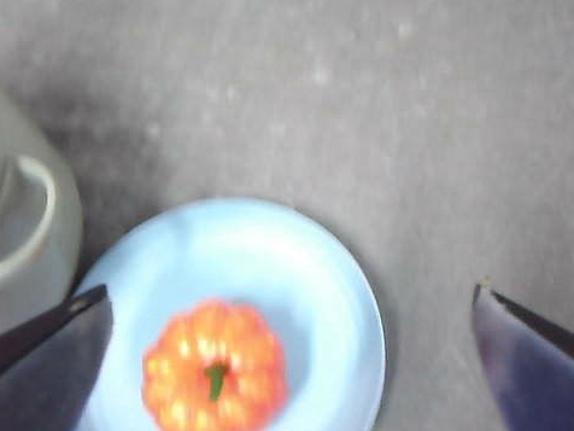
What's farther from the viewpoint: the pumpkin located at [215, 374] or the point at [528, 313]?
pumpkin located at [215, 374]
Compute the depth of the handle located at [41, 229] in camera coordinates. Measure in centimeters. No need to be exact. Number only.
26
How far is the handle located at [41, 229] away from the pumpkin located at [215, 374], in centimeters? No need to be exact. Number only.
11
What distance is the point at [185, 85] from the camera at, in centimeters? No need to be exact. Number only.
46
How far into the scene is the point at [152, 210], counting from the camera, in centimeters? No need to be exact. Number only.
40
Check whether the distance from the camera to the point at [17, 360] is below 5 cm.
no
